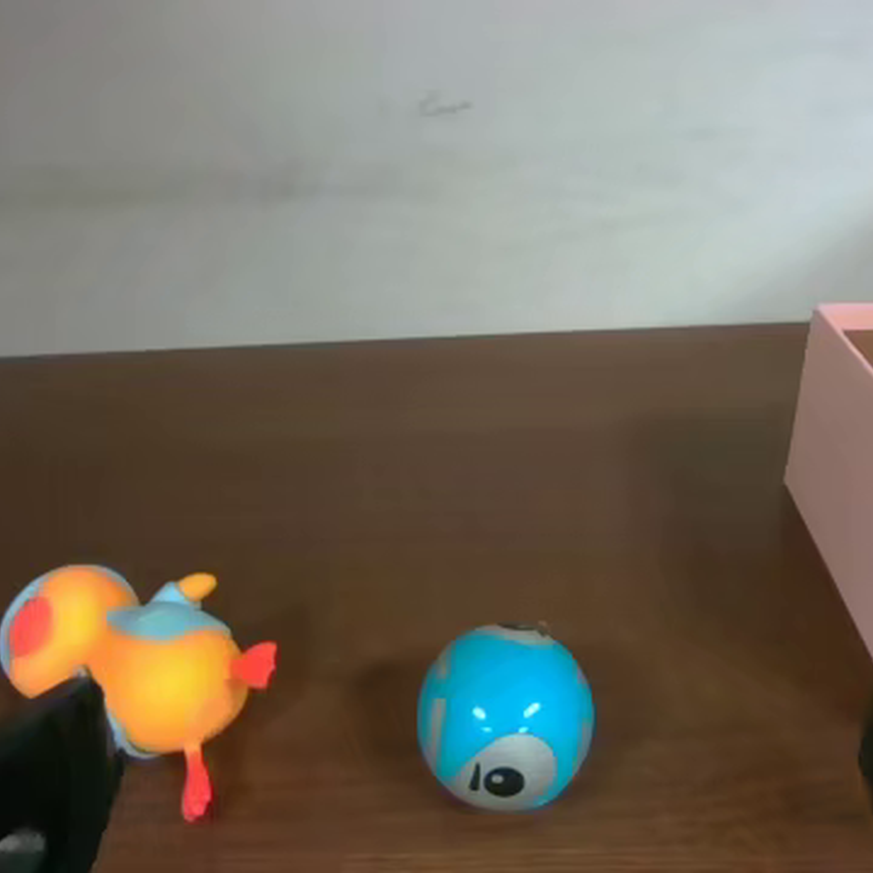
From the camera's view, which way should the gripper move to get away from the orange toy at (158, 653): left or right? Format: JSON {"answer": "right"}
To get the orange toy centred in the shot as soon as possible, should the camera turn right or left? Format: JSON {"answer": "left"}
